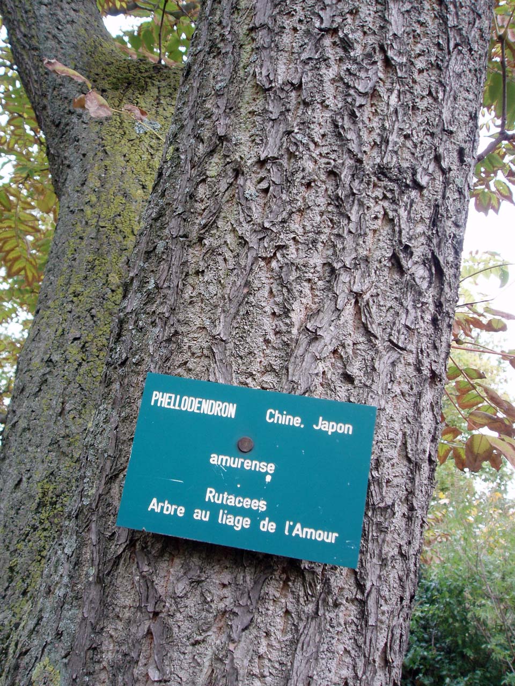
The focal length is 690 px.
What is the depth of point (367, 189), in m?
0.445
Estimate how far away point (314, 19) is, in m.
0.470
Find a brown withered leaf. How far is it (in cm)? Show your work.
Position in the image: (65, 71)
Endpoints: (43, 60), (90, 83)
Apparent size = √((90 - 43)² + (83 - 60)²) = 52 px
True size ≈ 5.0 cm
Distance = focal length · true size / apparent size = 690 · 5.0 / 52 = 66.3 cm
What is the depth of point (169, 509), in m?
0.404
